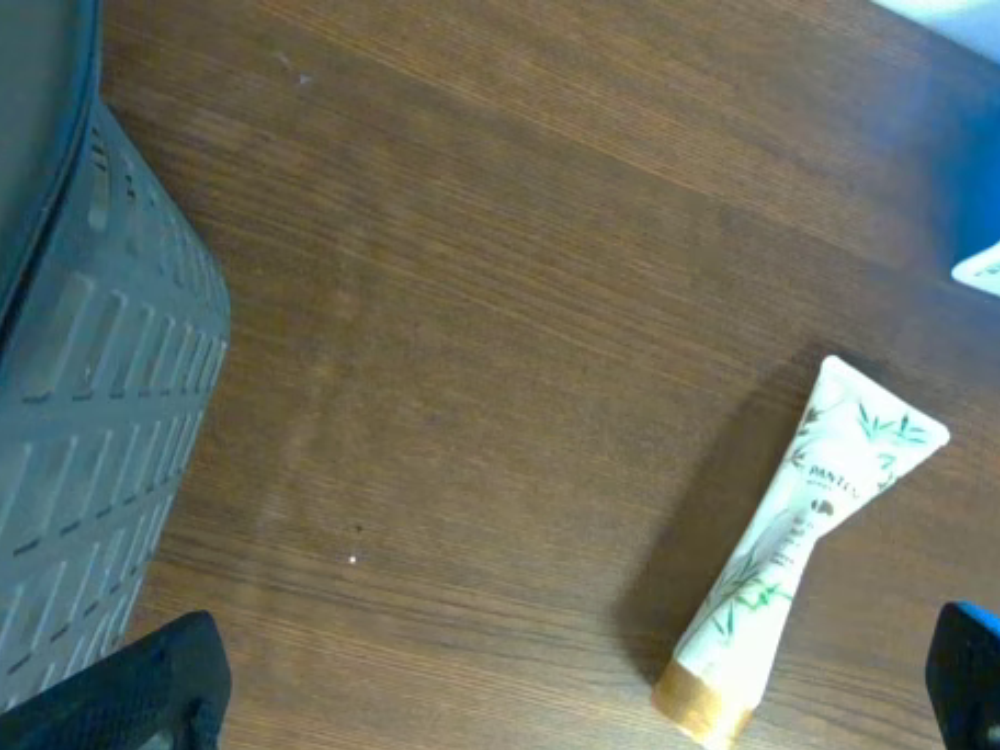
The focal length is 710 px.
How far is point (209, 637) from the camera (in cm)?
9.4
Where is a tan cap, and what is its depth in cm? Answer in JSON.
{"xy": [709, 716], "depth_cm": 35.1}
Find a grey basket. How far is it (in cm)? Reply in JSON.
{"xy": [51, 494], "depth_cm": 16.7}
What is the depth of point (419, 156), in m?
0.370
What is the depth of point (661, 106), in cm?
39.7
